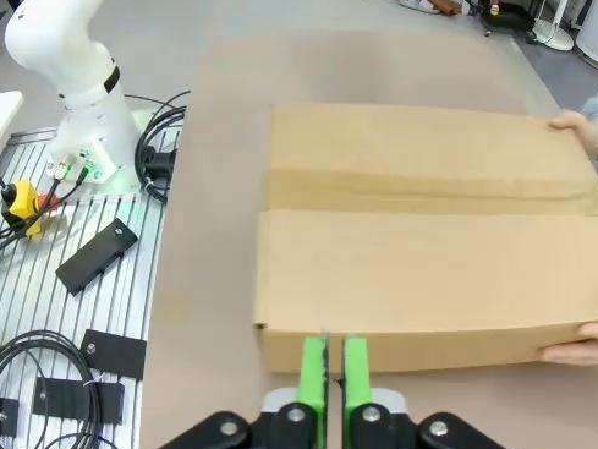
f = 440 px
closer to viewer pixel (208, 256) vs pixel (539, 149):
Pixel (539, 149).
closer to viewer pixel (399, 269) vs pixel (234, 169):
Pixel (399, 269).
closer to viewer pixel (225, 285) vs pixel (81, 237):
Pixel (225, 285).
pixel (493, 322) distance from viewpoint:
31 cm.
